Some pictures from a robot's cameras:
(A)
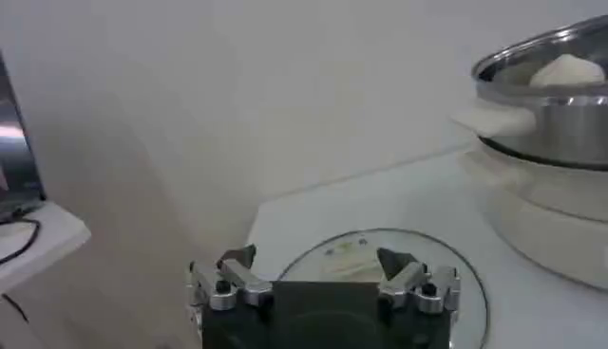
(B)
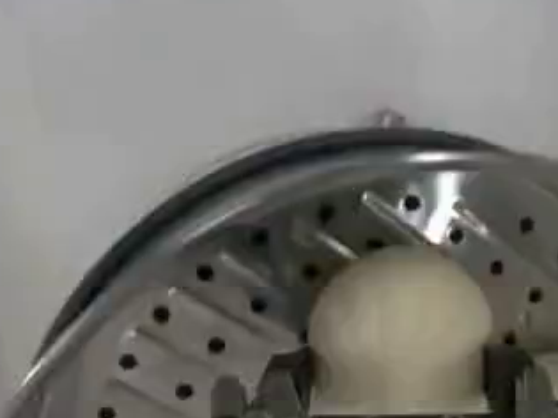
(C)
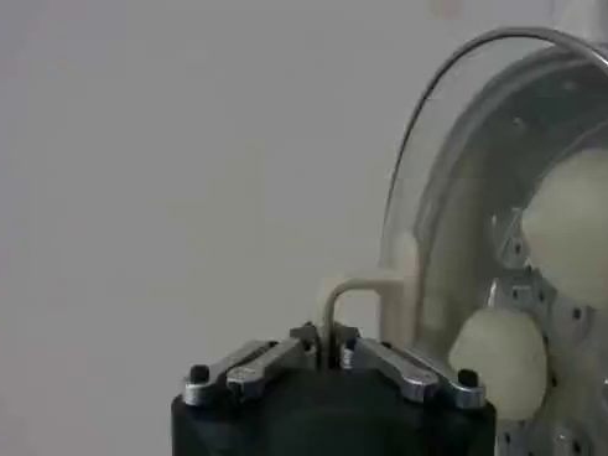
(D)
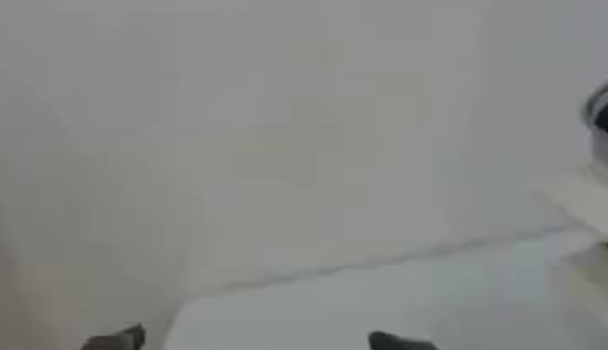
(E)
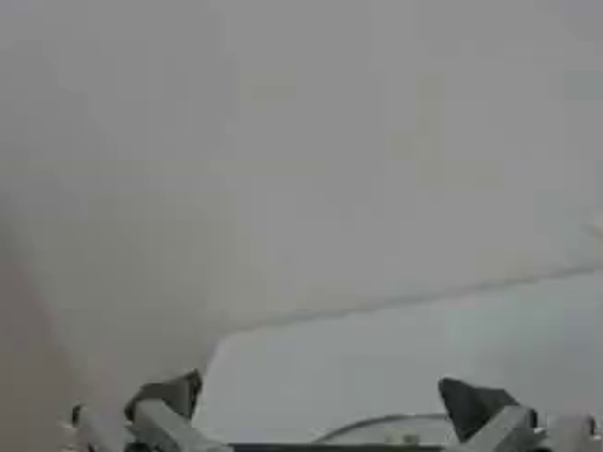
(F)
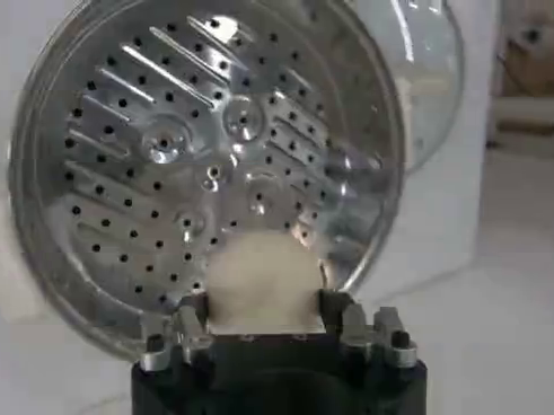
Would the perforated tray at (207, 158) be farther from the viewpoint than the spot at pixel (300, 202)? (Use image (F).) no
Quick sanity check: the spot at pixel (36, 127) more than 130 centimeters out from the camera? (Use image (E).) no
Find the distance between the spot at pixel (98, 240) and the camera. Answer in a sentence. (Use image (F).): The distance from the camera to the spot at pixel (98, 240) is 29 centimeters.
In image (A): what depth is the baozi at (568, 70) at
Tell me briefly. The depth of the baozi at (568, 70) is 37 centimeters.
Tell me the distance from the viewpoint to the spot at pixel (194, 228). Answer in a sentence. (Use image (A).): The z-distance from the camera to the spot at pixel (194, 228) is 83 centimeters.
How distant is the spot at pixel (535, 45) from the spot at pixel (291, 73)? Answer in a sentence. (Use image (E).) The vector from the spot at pixel (291, 73) to the spot at pixel (535, 45) has a length of 25 centimeters.
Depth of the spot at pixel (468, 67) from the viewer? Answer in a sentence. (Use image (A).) The estimated depth of the spot at pixel (468, 67) from the camera is 61 centimeters.
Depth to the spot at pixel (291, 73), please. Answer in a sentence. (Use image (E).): Relative to the camera, the spot at pixel (291, 73) sits at a depth of 66 centimeters.
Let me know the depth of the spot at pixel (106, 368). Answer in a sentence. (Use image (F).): The distance between the camera and the spot at pixel (106, 368) comes out to 47 centimeters.
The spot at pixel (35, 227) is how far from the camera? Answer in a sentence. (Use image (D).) The range from the camera to the spot at pixel (35, 227) is 74 centimeters.
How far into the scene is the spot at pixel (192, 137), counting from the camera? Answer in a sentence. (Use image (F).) The spot at pixel (192, 137) lies at roughly 30 centimeters from the camera.
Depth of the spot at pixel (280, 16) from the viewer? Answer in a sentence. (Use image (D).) Seen from the camera, the spot at pixel (280, 16) lies at a depth of 65 centimeters.
